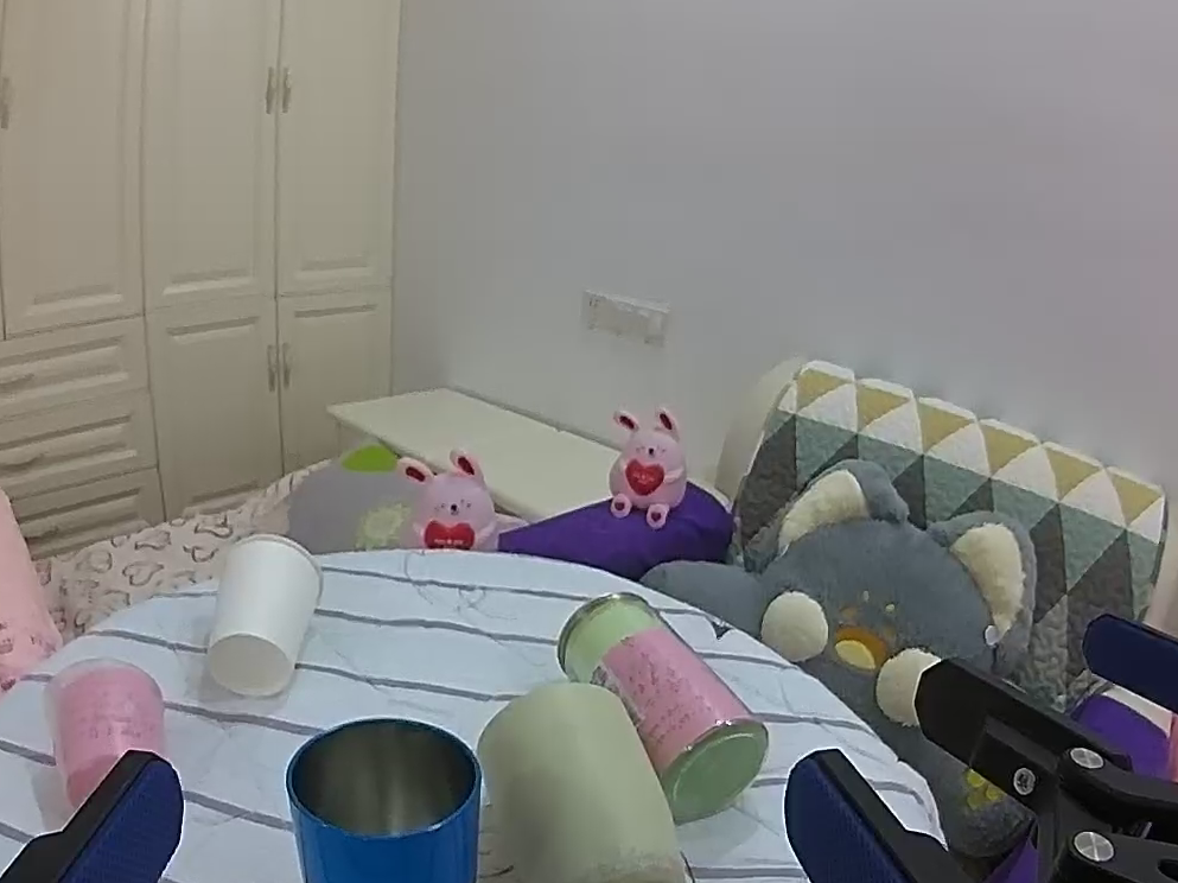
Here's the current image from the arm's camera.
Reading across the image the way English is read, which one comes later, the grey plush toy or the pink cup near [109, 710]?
The grey plush toy
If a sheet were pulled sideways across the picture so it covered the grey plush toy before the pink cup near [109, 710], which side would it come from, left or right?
Right
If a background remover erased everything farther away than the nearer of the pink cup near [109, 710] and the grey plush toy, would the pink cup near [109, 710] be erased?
No
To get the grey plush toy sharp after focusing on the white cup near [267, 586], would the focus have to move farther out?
Yes
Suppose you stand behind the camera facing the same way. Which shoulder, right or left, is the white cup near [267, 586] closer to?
Left
